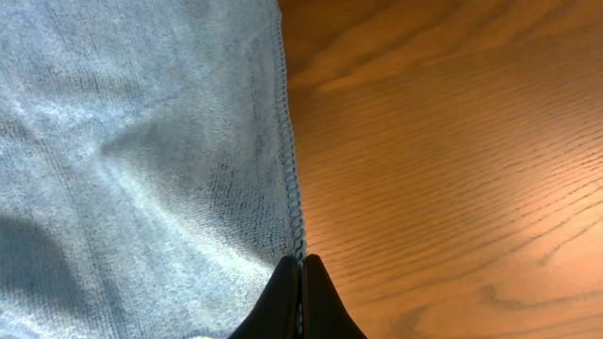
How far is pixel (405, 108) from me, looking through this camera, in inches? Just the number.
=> 8.3
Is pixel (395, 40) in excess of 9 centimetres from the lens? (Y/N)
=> Y
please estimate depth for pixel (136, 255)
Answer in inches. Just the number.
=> 7.9
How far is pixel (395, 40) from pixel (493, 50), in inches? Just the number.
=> 2.9
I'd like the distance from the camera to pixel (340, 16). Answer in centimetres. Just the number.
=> 19.5
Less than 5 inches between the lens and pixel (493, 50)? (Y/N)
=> N
